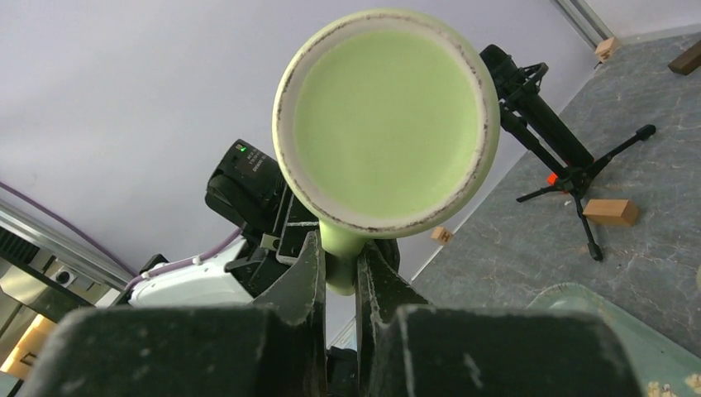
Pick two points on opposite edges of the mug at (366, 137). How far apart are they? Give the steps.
True size ≈ 5.7 cm
Edge pixels: (295, 194), (476, 52)
Size in the image = √((476 - 295)² + (194 - 52)²) = 230 px
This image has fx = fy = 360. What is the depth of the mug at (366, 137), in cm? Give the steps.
Depth = focal length · true size / size in the image = 360 · 5.7 / 230 = 8.9 cm
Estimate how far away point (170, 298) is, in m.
0.416
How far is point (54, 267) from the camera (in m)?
0.708
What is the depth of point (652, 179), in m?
0.446
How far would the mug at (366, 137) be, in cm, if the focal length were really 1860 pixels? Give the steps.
Depth = focal length · true size / size in the image = 1860 · 5.7 / 230 = 46.1 cm
